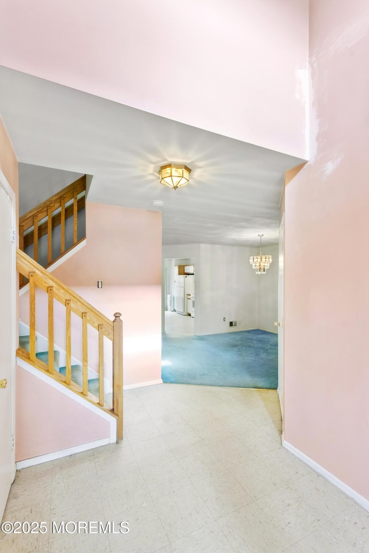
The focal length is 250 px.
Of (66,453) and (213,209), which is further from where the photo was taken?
(213,209)

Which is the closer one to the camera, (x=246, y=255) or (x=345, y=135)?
(x=345, y=135)

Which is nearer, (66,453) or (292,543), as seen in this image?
(292,543)

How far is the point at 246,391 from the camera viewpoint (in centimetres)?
332

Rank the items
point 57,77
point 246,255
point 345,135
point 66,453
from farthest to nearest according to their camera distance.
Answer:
point 246,255 → point 66,453 → point 345,135 → point 57,77

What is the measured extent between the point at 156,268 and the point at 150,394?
5.61 feet

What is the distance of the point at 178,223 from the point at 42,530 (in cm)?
385

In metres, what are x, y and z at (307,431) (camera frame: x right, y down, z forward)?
(1.01, 1.28, 2.05)

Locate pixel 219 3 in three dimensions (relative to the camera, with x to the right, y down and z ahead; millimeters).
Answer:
(234, -1802, 1633)

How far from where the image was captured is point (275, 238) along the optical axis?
602 centimetres

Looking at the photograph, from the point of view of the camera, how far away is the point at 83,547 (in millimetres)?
1396

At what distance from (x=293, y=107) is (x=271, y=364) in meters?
3.91

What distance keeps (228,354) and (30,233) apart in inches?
160

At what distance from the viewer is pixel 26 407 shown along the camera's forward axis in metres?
2.00

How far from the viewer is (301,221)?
212 cm

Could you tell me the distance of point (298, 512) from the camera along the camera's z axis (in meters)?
1.60

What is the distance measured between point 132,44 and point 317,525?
10.0 ft

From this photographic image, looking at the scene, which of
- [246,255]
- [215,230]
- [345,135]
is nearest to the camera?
[345,135]

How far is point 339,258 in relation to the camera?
1816 millimetres

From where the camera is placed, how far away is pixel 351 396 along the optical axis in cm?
173

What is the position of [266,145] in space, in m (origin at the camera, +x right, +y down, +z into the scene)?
(0.59, -0.95, 1.80)

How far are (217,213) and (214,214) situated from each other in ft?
0.14

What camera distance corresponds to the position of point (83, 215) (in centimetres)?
366
